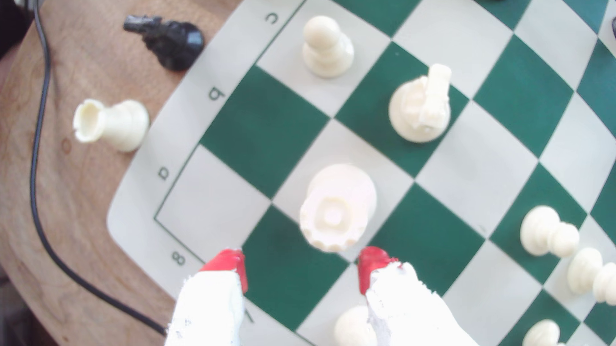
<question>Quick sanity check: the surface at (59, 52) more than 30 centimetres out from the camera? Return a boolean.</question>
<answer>False</answer>
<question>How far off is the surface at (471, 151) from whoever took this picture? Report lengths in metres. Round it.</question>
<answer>0.14</answer>
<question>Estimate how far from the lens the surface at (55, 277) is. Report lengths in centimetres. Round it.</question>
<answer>16</answer>
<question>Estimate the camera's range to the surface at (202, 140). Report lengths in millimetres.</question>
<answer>144</answer>
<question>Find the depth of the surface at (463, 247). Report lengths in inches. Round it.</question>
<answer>5</answer>
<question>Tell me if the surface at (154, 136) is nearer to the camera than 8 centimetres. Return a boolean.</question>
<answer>False</answer>
